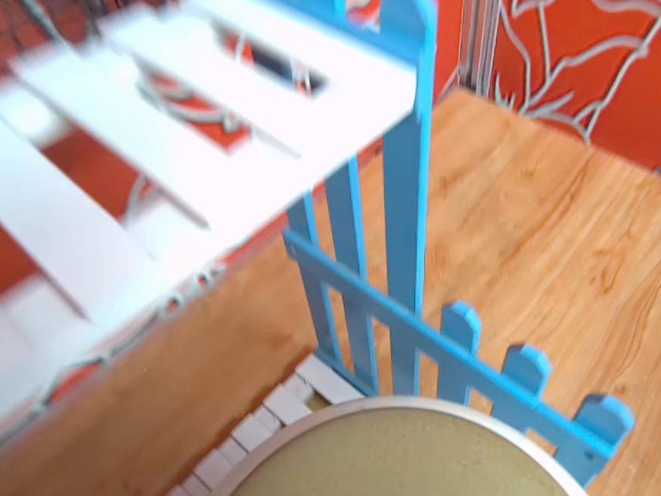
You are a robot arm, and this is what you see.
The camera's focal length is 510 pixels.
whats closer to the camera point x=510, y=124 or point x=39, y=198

point x=39, y=198

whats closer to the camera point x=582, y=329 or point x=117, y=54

point x=117, y=54

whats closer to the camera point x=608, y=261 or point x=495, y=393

point x=495, y=393

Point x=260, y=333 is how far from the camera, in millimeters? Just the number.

449

